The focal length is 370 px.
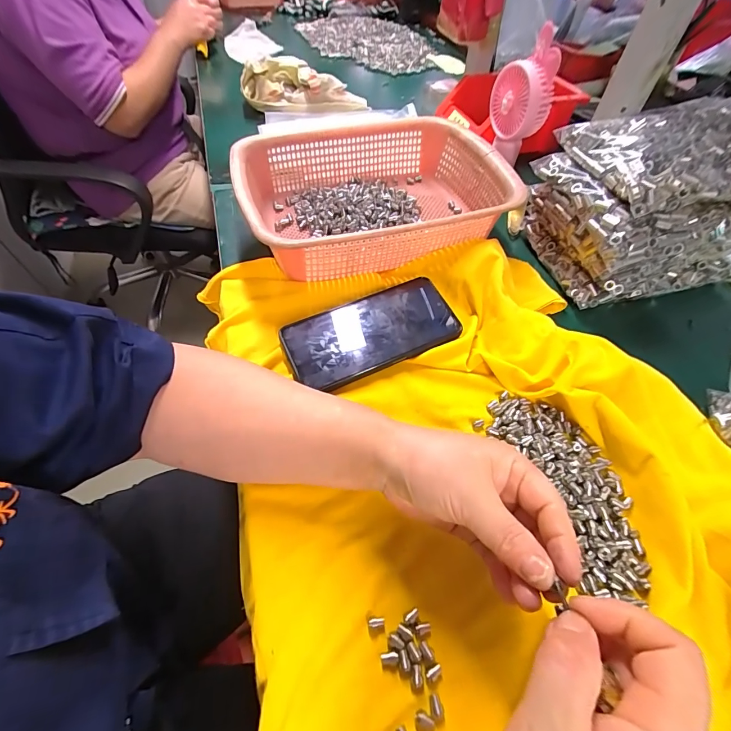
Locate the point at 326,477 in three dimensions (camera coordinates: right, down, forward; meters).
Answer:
(-0.025, 0.073, 0.240)

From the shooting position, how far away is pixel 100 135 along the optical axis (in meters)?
0.760

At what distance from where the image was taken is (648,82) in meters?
0.358

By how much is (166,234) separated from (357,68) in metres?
0.605

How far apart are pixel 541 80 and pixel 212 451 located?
48.9 cm

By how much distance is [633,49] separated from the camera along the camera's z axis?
0.348m

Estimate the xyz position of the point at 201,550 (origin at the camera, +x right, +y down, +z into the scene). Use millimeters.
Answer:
(-188, 212, 422)

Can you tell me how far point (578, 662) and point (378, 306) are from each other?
286 millimetres

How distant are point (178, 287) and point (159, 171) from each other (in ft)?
1.805

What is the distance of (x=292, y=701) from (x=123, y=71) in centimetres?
101.1

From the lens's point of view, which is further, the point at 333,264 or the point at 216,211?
the point at 216,211

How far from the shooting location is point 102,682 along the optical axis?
0.199m

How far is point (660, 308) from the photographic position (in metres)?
0.415

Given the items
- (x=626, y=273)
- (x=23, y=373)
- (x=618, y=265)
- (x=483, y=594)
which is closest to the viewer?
(x=23, y=373)

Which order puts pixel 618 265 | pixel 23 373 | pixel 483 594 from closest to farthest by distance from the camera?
pixel 23 373 → pixel 483 594 → pixel 618 265

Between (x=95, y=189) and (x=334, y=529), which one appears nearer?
(x=334, y=529)

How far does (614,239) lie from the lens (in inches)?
12.76

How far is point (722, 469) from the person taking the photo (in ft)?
0.971

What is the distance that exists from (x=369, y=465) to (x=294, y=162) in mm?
403

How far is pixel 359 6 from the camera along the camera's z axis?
100.0 cm

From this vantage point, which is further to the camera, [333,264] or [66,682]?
[333,264]

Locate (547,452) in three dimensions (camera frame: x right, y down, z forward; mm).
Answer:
(144, 69, 291)

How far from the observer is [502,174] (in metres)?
0.402
